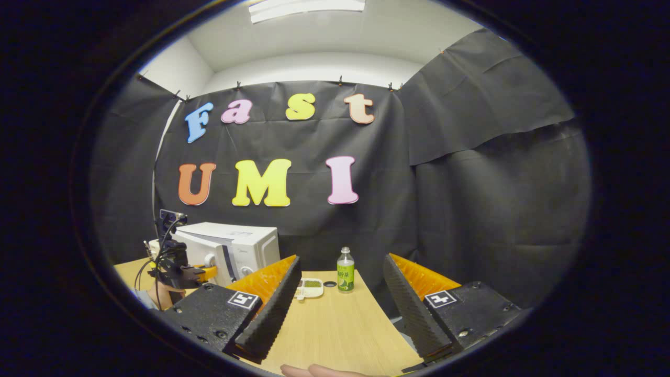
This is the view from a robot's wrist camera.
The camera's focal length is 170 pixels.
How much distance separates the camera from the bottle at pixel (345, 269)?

roughly 20.1 inches

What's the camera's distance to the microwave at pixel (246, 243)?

roughly 17.1 inches

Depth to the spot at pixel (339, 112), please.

roughly 37.8 inches

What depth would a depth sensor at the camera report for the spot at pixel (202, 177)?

roughly 31.4 inches

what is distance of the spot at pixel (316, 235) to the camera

roughly 34.3 inches

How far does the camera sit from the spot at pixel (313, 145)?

roughly 37.0 inches

